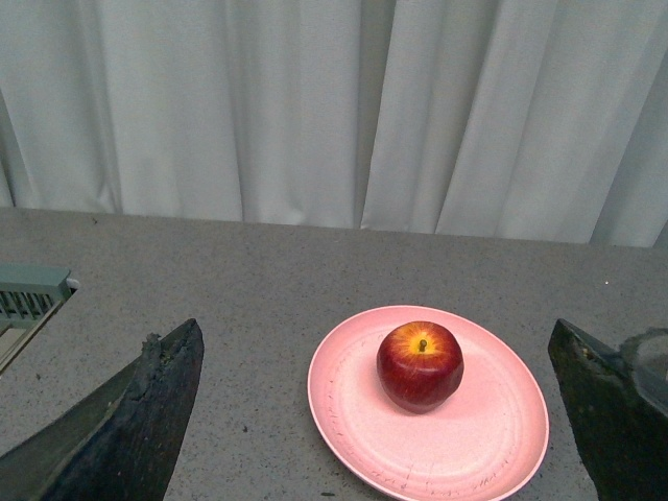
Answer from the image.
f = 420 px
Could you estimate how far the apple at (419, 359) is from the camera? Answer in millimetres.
around 369 millimetres

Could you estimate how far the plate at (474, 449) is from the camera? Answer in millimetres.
around 371 millimetres

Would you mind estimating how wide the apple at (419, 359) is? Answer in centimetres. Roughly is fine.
around 8 centimetres

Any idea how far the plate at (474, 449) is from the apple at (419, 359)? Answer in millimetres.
around 96 millimetres

